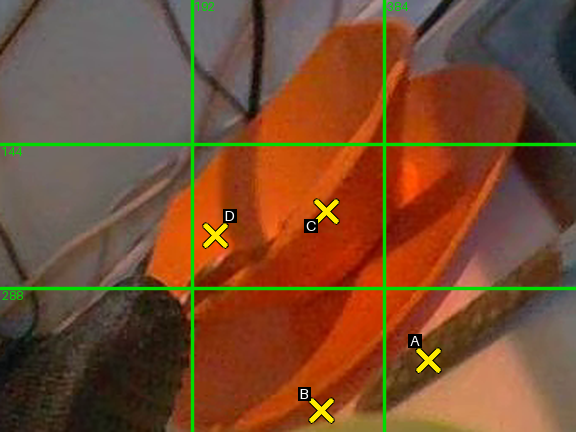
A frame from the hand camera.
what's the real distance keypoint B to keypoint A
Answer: 0.052m
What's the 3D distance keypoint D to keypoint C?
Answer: 0.137m
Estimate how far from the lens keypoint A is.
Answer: 0.232m
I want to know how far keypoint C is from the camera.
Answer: 0.265m
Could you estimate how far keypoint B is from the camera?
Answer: 0.259m
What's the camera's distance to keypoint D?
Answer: 0.389m
